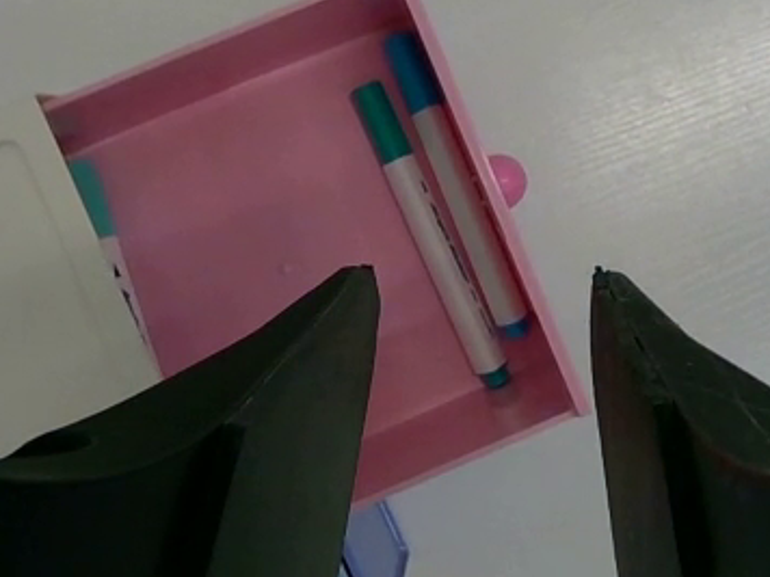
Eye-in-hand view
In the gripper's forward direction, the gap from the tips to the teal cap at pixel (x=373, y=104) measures 14.1 cm.
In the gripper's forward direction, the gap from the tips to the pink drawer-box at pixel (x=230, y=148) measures 13.3 cm.
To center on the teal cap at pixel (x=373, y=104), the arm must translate left.
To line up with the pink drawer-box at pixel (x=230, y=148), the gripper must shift left.
